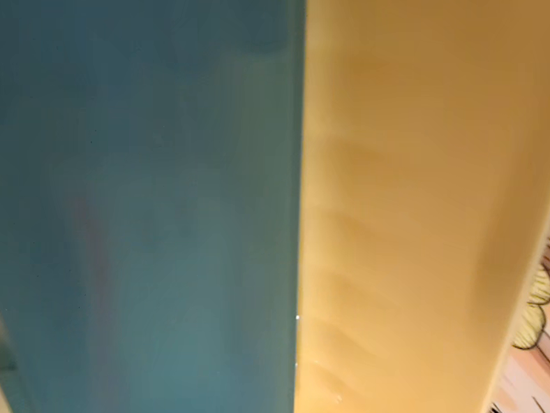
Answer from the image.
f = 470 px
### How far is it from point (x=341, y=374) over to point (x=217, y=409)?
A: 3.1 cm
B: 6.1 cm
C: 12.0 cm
B

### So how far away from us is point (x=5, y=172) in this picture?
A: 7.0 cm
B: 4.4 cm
A

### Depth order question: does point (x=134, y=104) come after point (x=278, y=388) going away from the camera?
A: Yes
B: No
B

